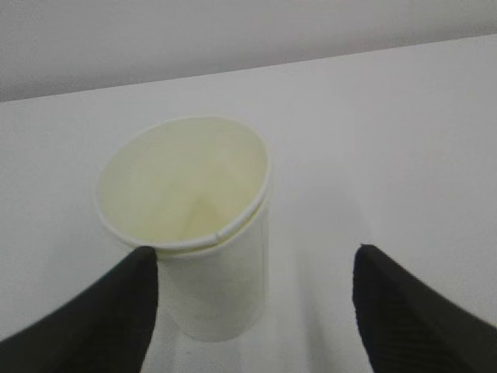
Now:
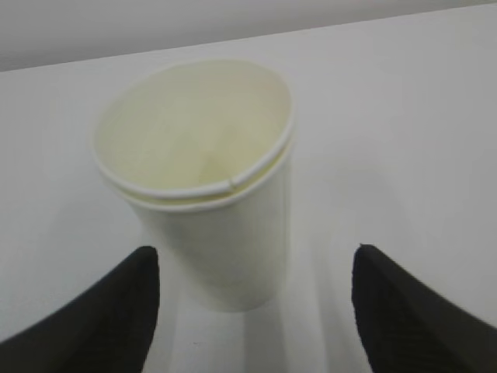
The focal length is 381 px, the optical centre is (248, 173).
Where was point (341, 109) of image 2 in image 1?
[315, 141]
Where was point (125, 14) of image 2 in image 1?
[116, 51]
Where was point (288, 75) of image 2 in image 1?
[268, 109]
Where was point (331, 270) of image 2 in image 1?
[305, 287]
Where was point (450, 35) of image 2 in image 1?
[412, 71]
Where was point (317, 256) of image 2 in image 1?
[293, 276]
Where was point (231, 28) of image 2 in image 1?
[215, 63]
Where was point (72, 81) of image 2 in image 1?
[66, 115]
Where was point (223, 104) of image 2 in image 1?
[209, 147]
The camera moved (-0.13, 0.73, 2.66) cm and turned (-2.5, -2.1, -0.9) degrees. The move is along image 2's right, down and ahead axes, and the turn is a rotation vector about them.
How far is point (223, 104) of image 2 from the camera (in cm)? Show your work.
Same point in image 1: (209, 147)
Lens distortion: small
With the camera's turn undone = (209, 147) rotated by (2.5, 2.1, 0.9) degrees = (223, 130)
Parallax in y = 130 - 104 = 26 px
Pixels from centre = 130 - 173 = -43 px
Depth = (focal length * move down - pixels from centre * move ahead) / parallax = (381 * 0.73 - (-43) * 2.66) / 26 = (278.13 - (-114.38)) / 26 = 392.51 / 26 = 15.1 cm
